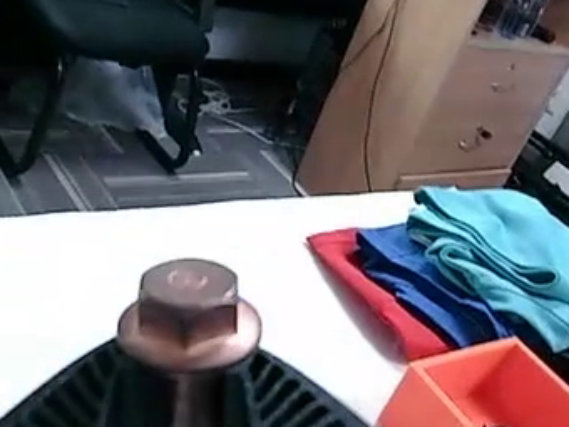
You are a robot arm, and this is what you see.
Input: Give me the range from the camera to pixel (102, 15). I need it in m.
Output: Roughly 1.618 m
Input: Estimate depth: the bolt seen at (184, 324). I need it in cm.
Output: Roughly 11.3 cm
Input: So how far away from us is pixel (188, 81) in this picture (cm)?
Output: Roughly 205.6 cm
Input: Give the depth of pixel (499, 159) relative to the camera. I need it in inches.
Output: Roughly 85.5 in
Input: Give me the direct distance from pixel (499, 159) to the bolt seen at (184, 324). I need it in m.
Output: Roughly 2.156 m
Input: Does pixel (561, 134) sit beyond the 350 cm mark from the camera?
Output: No
